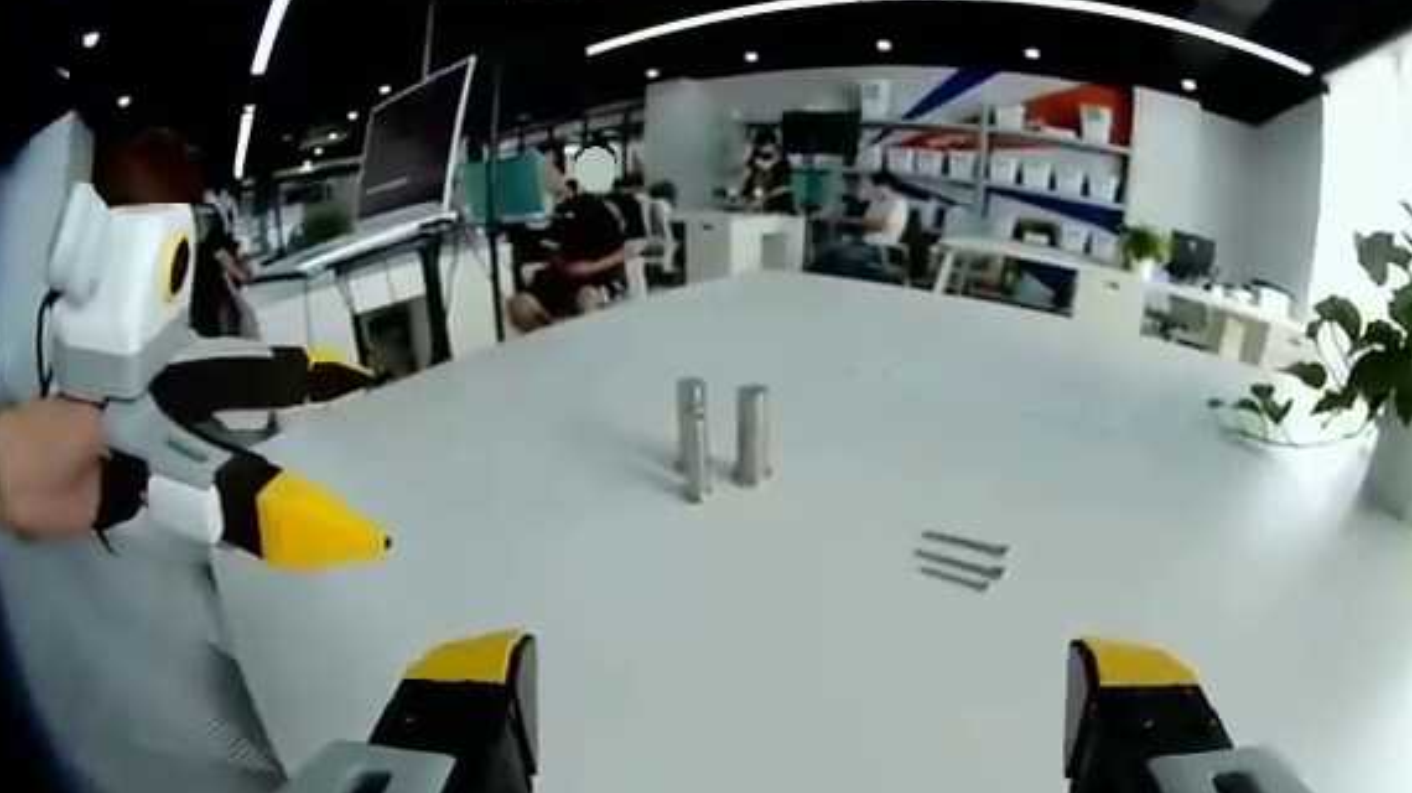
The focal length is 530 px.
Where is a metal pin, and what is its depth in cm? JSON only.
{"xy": [751, 469], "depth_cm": 34.2}
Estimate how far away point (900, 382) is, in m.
0.538
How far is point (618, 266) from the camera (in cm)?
232.1
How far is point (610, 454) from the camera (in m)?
0.373
